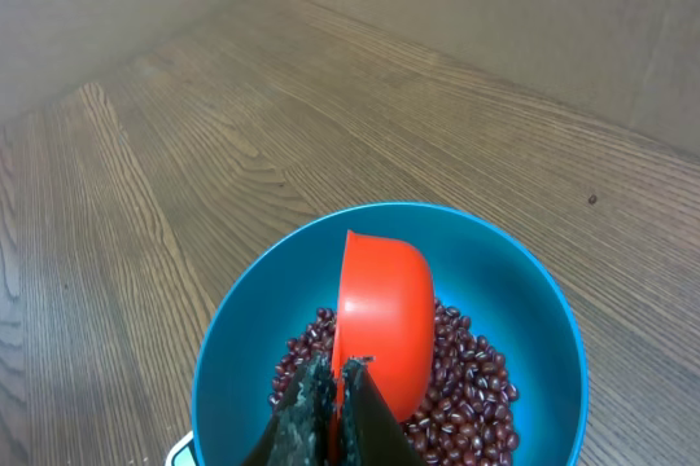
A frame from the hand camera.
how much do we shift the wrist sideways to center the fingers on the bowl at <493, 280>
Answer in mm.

76 right

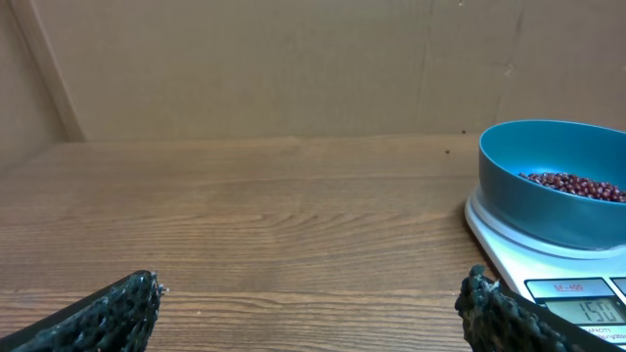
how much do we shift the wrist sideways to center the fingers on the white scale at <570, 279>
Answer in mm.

220 right

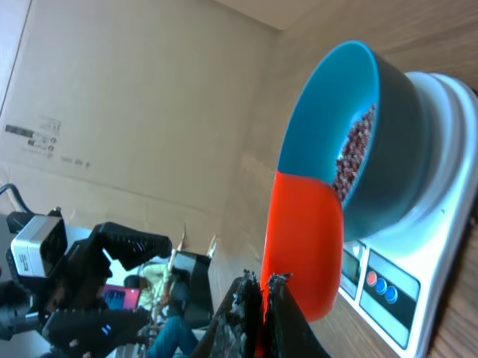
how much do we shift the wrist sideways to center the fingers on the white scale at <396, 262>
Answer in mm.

101 right

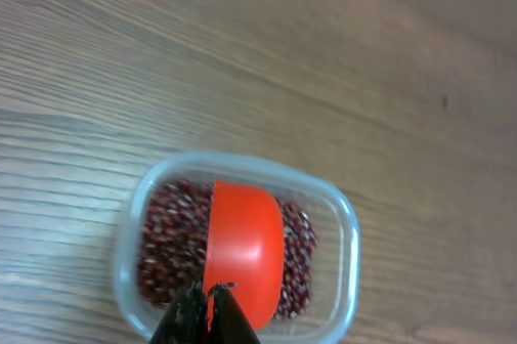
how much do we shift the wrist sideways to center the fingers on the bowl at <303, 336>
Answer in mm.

57 right

